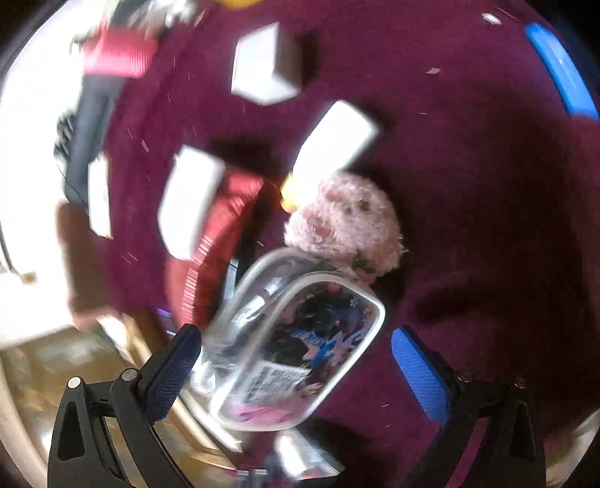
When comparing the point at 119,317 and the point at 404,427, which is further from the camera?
the point at 119,317

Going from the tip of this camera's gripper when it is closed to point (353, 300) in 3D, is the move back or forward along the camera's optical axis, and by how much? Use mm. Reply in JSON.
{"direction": "back", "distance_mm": 26}

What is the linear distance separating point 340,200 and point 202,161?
0.092 metres

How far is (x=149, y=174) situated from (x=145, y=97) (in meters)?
0.142

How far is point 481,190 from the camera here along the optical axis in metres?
0.085

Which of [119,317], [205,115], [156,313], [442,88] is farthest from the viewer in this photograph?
[119,317]

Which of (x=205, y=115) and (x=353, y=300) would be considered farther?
(x=205, y=115)

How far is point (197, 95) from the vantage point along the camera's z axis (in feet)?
0.545

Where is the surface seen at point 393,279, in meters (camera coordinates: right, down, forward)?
(0.053, 0.011, 0.119)

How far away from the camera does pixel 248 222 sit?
0.529 ft

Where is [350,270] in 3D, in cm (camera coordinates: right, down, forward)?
(2.4, 0.5, 10.2)

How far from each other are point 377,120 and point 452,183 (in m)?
0.053

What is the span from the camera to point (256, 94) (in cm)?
11.4

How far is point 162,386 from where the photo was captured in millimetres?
64

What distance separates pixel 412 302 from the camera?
4.55 inches

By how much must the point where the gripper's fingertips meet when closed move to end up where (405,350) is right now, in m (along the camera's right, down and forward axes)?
(0.048, 0.005, -0.038)

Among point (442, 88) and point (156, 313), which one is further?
point (156, 313)

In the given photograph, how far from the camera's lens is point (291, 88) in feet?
0.375

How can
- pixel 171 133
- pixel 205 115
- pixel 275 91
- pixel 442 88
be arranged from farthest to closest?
1. pixel 171 133
2. pixel 205 115
3. pixel 275 91
4. pixel 442 88

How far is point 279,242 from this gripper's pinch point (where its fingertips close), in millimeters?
54

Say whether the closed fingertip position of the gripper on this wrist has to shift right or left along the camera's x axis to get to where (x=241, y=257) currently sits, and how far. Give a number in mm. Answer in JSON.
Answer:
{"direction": "left", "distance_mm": 43}

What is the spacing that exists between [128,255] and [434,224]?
0.401 meters

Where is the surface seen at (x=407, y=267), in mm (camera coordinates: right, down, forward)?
(59, 4, 114)

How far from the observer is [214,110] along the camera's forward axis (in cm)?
15.9

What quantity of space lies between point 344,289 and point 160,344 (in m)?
0.337

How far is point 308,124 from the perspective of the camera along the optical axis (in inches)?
4.91

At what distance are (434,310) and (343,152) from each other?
0.314 ft
